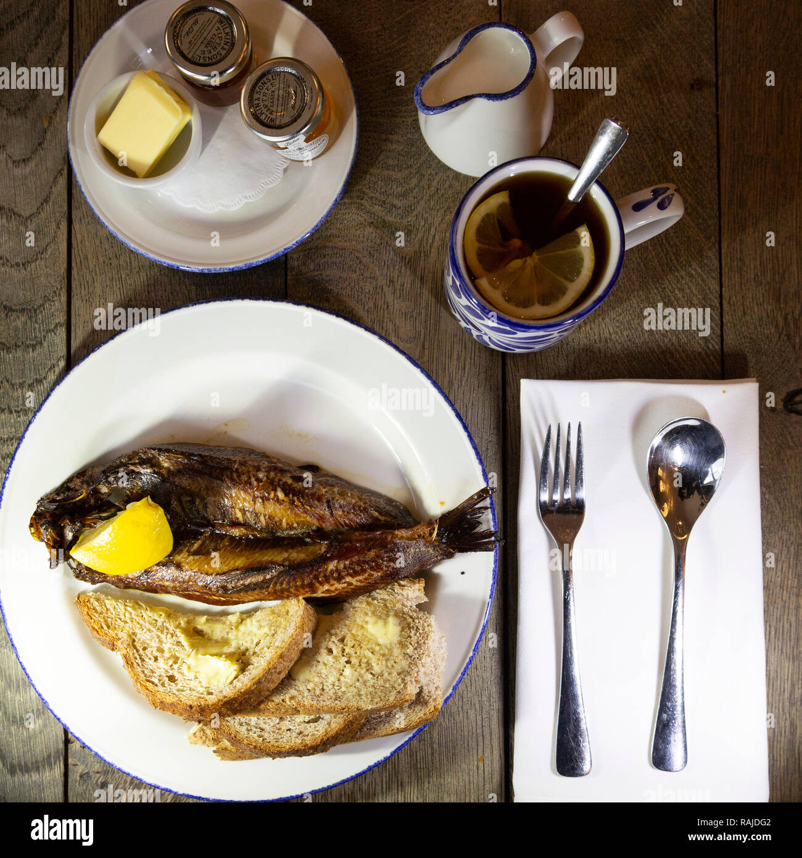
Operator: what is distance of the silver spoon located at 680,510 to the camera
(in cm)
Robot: 46.6
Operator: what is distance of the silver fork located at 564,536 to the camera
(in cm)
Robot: 46.4
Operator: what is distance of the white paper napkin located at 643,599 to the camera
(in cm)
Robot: 47.0
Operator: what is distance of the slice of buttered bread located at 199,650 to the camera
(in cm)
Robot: 45.7
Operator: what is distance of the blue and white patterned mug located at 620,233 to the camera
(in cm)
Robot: 40.4
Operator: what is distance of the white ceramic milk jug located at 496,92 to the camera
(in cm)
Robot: 43.1
